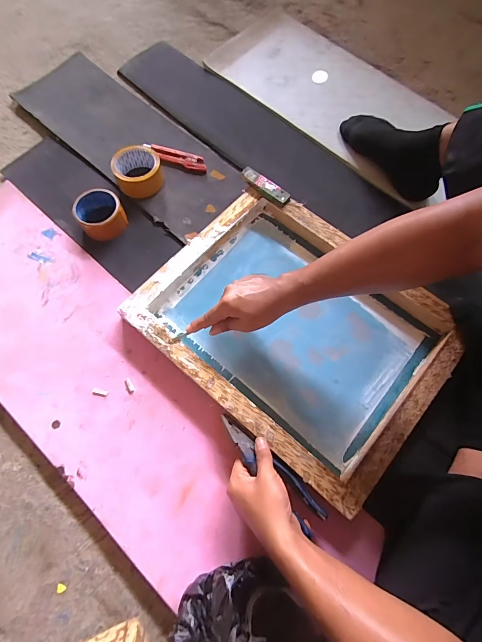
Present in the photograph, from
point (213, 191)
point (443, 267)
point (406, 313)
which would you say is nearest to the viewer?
point (443, 267)

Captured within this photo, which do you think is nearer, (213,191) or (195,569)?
(195,569)

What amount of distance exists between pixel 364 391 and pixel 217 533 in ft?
1.025

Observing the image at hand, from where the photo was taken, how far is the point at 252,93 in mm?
765

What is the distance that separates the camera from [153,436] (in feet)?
1.712

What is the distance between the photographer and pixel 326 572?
14.24 inches

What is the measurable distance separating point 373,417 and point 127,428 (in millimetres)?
391

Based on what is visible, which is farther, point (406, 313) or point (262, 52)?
point (262, 52)

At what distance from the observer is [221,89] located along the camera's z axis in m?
0.753

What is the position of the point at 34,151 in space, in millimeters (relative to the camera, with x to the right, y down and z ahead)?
(-437, -359, 705)

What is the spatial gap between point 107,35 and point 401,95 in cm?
72.5

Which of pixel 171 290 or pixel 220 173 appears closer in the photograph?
pixel 171 290

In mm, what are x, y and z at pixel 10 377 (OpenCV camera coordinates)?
(-373, 91, 540)

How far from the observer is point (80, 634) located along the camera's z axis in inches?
17.64

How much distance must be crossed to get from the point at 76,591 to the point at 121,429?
218 mm

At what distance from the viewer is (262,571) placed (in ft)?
1.393

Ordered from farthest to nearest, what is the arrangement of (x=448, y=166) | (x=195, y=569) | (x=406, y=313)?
(x=406, y=313) → (x=448, y=166) → (x=195, y=569)

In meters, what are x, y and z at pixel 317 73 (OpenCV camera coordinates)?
(0.177, -0.572, 0.769)

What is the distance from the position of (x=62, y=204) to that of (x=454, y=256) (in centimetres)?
68.1

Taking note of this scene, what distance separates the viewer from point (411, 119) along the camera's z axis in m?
0.714

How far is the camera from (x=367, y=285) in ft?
1.433

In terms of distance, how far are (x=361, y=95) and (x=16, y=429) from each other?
0.947 m

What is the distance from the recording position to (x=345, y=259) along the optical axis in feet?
1.421
